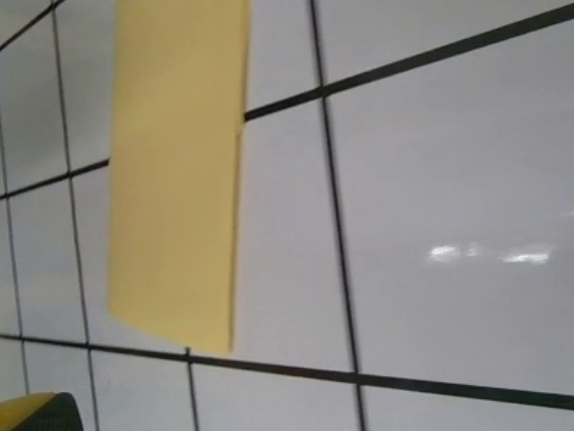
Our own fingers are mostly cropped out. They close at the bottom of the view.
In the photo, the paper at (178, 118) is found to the left of the gripper.
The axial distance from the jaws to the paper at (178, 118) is 179 millimeters.
